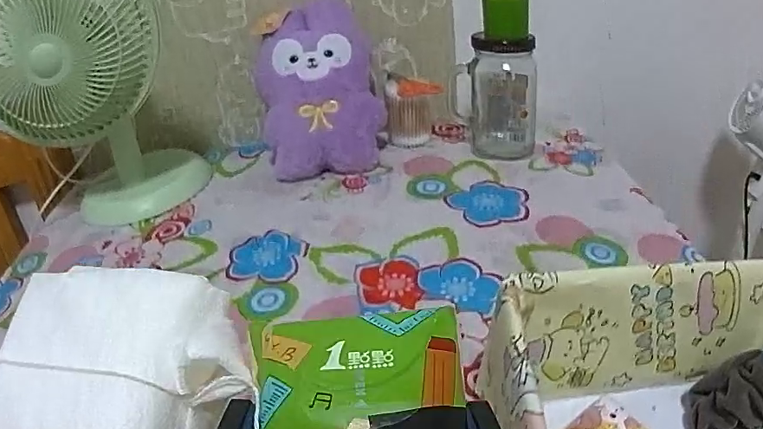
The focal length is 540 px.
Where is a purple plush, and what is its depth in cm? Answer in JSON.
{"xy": [326, 114], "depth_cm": 55.8}
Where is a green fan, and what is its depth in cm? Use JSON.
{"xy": [61, 35], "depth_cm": 39.5}
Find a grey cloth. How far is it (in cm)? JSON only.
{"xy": [735, 399], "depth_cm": 22.5}
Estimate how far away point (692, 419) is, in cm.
25.5
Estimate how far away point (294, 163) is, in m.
0.578
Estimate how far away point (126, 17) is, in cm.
41.6
